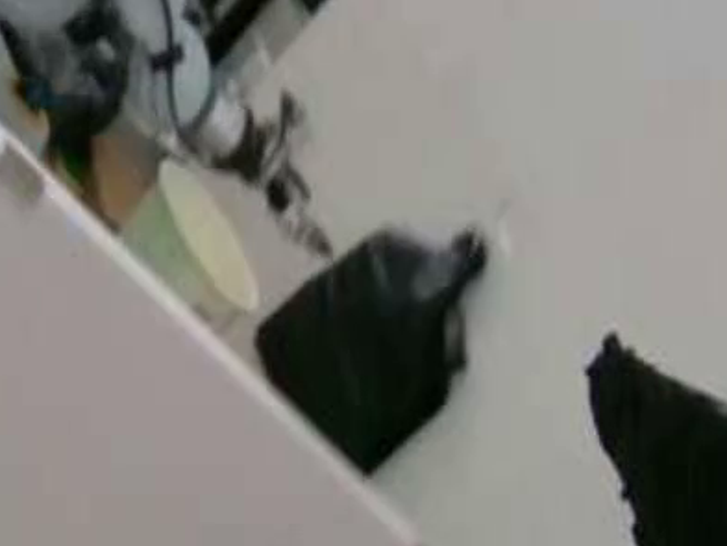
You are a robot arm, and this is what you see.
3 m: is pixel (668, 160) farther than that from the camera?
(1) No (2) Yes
1
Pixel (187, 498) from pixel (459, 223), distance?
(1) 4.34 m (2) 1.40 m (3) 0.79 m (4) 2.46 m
3
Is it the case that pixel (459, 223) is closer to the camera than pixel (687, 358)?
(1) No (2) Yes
1
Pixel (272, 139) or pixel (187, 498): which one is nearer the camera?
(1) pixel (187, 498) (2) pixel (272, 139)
1
